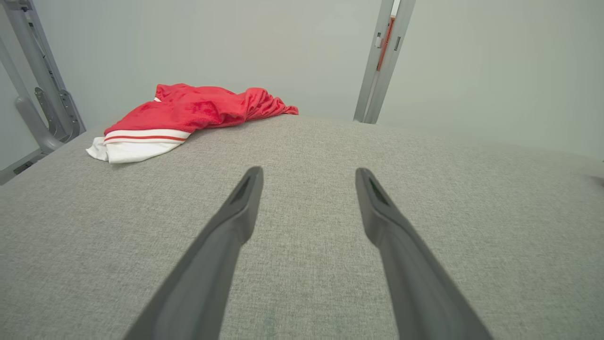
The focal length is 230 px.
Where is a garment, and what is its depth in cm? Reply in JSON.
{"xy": [187, 109], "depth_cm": 32.7}
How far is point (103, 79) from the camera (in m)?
0.723
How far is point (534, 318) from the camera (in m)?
0.173
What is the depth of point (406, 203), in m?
0.259
